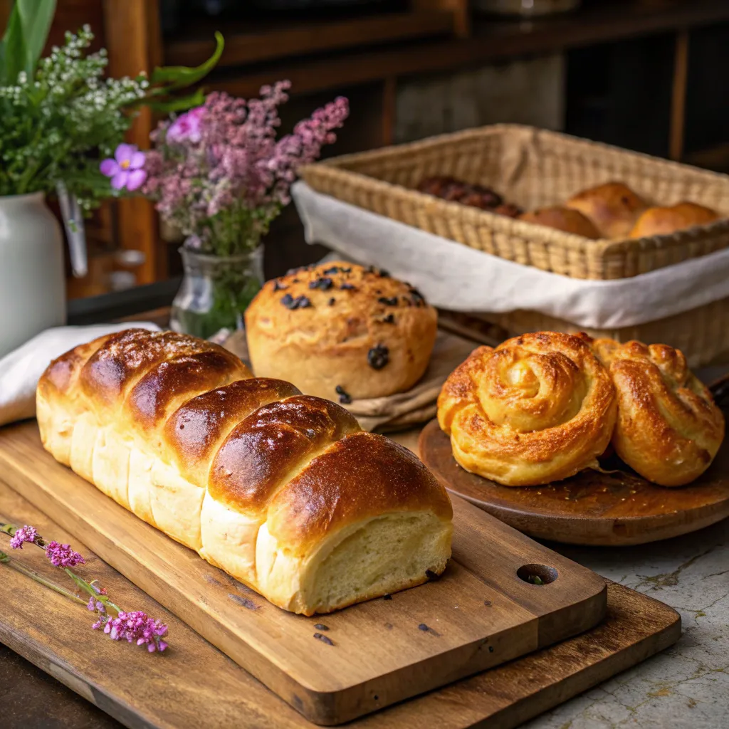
Could you tell me the width of the braided brioche loaf in millimeters? Reply in plain English.
Answer:
The braided brioche loaf is approximately 105 mm in width.
How far does the camera sit from the clear glass jar vase at pixel (215,292) in millimeters? Reply in plain English.
Answer:
The clear glass jar vase at pixel (215,292) is at a depth of 1173 mm.
how wide the clear glass jar vase at pixel (215,292) is in millimeters? Reply in plain English.
Answer:
The clear glass jar vase at pixel (215,292) measures 74 mm across.
